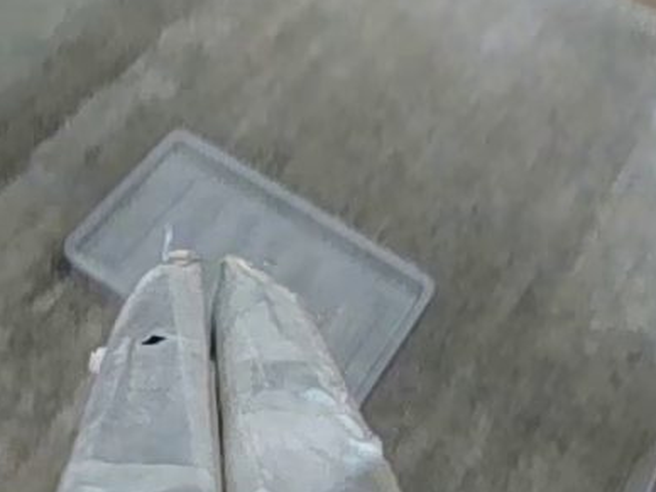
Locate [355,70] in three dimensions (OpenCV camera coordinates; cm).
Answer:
(2.0, -17.1, 112.9)

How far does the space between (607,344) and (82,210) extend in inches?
18.15

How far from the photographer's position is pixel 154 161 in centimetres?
96.8

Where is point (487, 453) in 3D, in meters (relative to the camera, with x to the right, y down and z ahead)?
(0.120, 0.164, 0.885)

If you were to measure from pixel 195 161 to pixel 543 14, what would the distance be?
0.47 metres

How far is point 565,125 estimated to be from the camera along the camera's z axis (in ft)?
3.81

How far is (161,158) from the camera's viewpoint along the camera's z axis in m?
0.98

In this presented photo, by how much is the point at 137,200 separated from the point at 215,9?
279mm

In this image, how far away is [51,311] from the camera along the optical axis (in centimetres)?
84.6

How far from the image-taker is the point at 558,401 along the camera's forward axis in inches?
36.89

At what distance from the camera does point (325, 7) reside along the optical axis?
117.8 cm

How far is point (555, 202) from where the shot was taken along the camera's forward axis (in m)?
1.09

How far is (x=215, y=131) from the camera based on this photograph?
1.02 metres

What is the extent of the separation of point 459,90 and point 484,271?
22.9 cm

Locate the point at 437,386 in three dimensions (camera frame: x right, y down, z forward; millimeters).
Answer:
(83, 115, 910)

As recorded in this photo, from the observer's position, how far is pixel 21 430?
775mm
